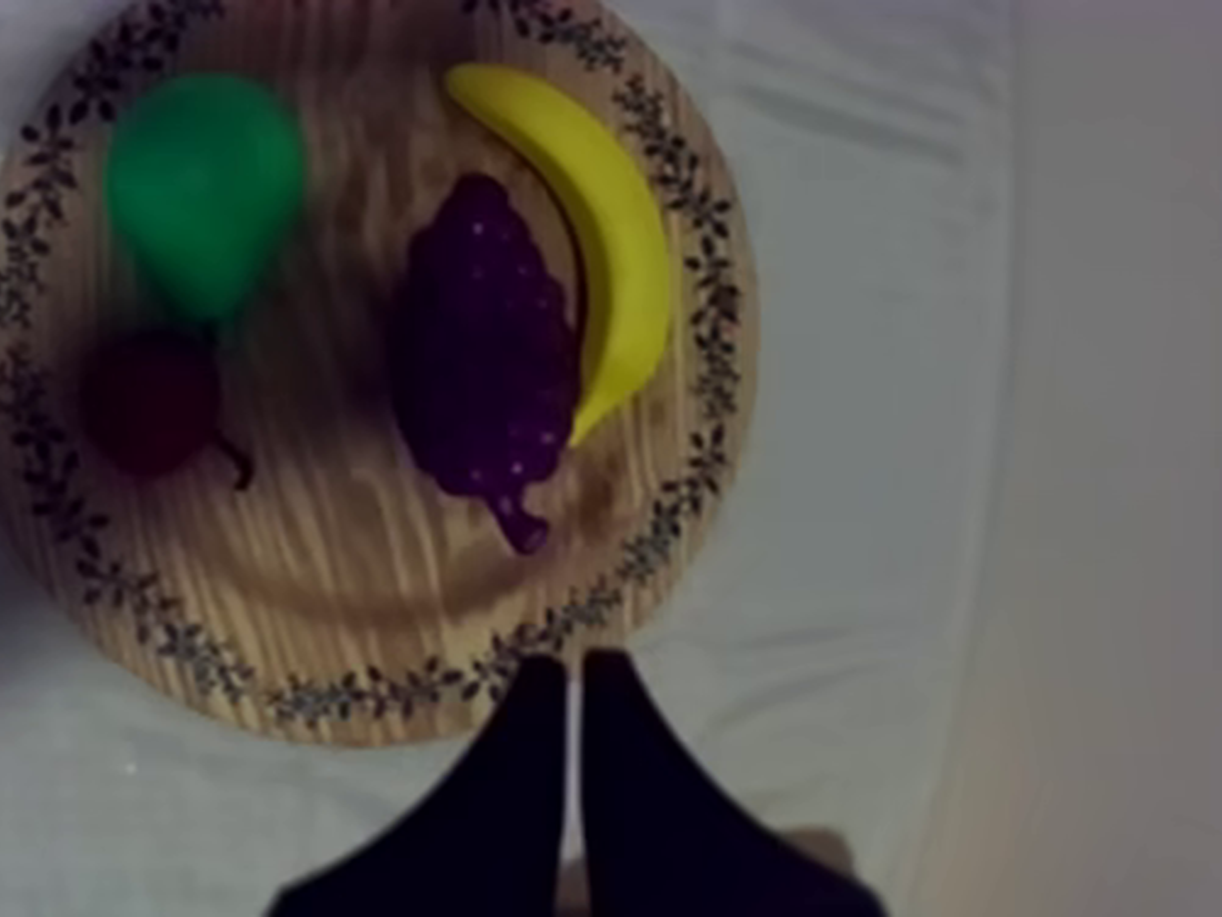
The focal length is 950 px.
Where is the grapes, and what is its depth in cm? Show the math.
Position in the image: (484, 352)
Opposite edges: (484, 176), (484, 503)
Span in the image = 503 - 176 = 327 px
Real span ≈ 11.6 cm
Distance = focal length * real span / span in the image = 950 * 11.6 / 327 = 33.7 cm
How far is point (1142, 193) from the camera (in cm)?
41.9
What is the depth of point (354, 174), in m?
0.321
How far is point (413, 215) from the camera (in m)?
0.334
